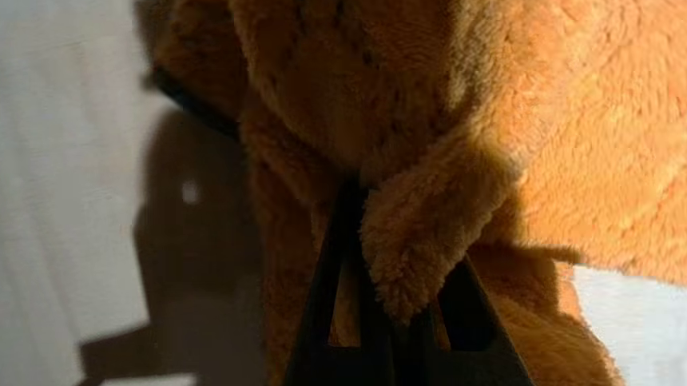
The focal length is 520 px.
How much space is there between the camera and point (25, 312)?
0.161m

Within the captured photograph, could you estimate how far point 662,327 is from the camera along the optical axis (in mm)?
172

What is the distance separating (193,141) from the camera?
0.147 m

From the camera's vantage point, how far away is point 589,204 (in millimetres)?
117

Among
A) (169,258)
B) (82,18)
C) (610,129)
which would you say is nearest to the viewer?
(610,129)

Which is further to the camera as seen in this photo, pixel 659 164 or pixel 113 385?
pixel 113 385

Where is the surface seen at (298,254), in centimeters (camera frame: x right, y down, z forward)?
(-1.1, 1.6, 13.0)

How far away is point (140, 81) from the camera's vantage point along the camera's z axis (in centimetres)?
14.1

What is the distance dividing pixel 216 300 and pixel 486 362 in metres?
0.105

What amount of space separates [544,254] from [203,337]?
0.357ft

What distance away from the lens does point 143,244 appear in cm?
15.6

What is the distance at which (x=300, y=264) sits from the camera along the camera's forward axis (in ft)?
0.427

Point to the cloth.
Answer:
[543,94]

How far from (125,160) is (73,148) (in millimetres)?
15

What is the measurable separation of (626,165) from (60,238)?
155 mm

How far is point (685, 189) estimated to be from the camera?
0.386 ft

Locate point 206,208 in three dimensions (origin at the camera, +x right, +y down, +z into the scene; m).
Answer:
(-0.041, 0.005, 0.154)
